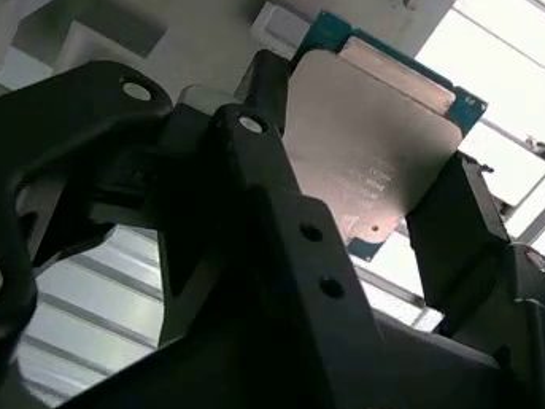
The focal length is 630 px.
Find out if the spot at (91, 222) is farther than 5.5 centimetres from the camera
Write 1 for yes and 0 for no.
1
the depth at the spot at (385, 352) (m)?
0.072 metres
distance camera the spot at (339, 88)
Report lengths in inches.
5.3 inches
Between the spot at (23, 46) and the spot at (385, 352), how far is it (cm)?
28.7 centimetres
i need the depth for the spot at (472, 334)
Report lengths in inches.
4.3 inches
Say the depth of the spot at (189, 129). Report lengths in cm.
11.2 centimetres
